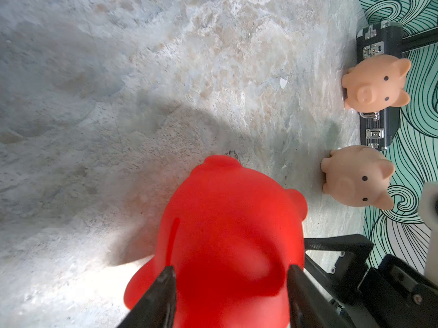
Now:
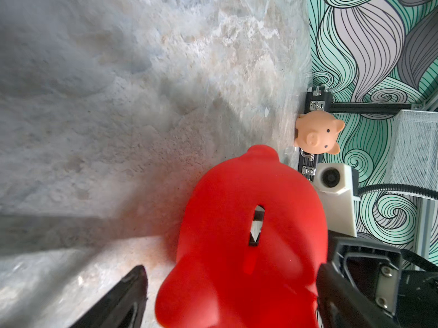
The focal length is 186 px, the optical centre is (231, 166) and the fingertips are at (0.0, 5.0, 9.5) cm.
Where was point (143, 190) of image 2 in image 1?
[142, 183]
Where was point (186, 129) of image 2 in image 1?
[173, 126]
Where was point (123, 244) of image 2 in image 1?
[134, 224]
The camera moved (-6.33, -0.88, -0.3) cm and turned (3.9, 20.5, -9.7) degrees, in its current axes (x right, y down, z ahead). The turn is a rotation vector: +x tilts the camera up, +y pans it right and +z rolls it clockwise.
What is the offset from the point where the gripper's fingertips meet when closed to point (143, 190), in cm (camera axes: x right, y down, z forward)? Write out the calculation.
In image 1: (142, 183)
Lens distortion: small
Without the rotation = (142, 183) rotated by (-3.9, -20.5, 9.7) degrees = (33, 176)
Shift in x = 33 - 143 = -110 px
Pixels from centre = 33 - 231 = -198 px
Depth = (focal length · move right - pixels from centre · move ahead) / shift = (186 · (-6.33) - (-198) · (-0.3)) / (-110) = (-1177.38 - 59.4) / (-110) = -1236.78 / (-110) = 11.2 cm
Right of the camera = (x - centre x) · depth / focal length = (143 - 231) · 11.2 / 186 = -5.3 cm
Down from the camera = (y - centre y) · depth / focal length = (190 - 166) · 11.2 / 186 = 1.4 cm
Offset = (right, down, depth) - fingertips = (-5.3, 1.4, 11.2) - (0.0, 5.0, 9.5) = (-5.3, -3.6, 1.7) cm
Would closing now pinch that exact spot? no
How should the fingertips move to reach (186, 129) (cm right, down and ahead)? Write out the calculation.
In image 1: (173, 126)
Lens distortion: small
Without the rotation = (173, 126) rotated by (-3.9, -20.5, 9.7) degrees = (98, 116)
Shift in x = 98 - 186 = -88 px
Pixels from centre = 98 - 231 = -133 px
Depth = (focal length · move right - pixels from centre · move ahead) / shift = (186 · (-6.33) - (-133) · (-0.3)) / (-88) = (-1177.38 - 39.9) / (-88) = -1217.28 / (-88) = 13.8 cm
Right of the camera ≈ -3.4 cm
Down from the camera ≈ -2.6 cm
Offset = (right, down, depth) - fingertips = (-3.4, -2.6, 13.8) - (0.0, 5.0, 9.5) = (-3.4, -7.6, 4.3) cm
Would closing now pinch that exact spot? no
